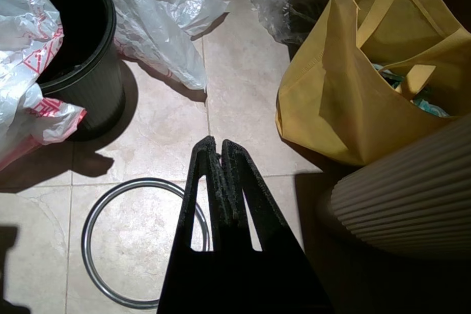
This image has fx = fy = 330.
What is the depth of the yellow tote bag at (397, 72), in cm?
52.9
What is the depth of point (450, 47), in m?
0.437
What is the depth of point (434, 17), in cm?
44.6
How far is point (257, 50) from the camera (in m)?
0.818
